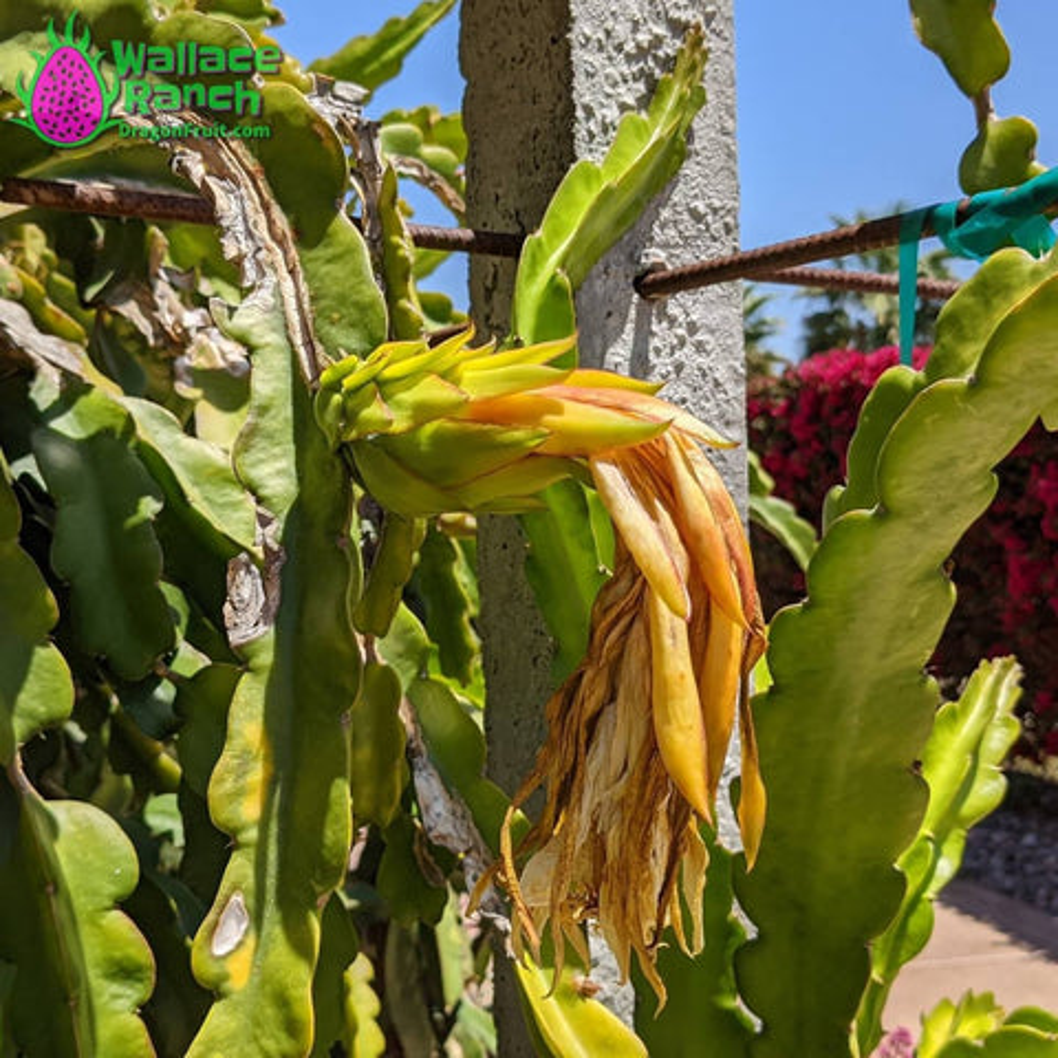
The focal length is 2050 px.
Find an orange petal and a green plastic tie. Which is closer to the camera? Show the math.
Orange petal: pixel (677, 706), depth ≈ 90.1 cm
Green plastic tie: pixel (909, 278), depth ≈ 122.7 cm
Compare the depths: 90.1 < 122.7
Answer: orange petal
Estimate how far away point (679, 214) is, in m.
1.377
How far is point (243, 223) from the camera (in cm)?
110.0
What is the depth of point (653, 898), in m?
0.963
